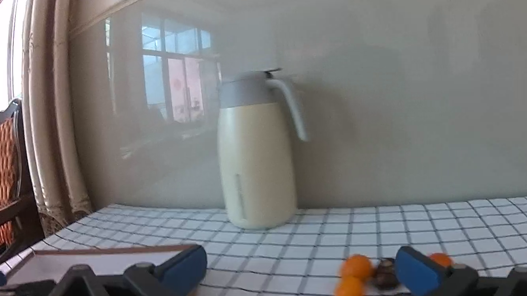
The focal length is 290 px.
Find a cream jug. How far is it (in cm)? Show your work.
Position in the image: (256, 163)
Opposite edges: (261, 71), (261, 229)
Span in pixels = 229 − 71 = 158 px
True span ≈ 27.2 cm
Depth = focal length × true span ÷ span in pixels = 290 × 27.2 ÷ 158 = 49.9 cm
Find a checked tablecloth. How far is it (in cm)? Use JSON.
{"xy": [389, 222], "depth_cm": 48.9}
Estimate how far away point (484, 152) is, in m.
0.503
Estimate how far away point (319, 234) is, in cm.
48.1
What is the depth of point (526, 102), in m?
0.454
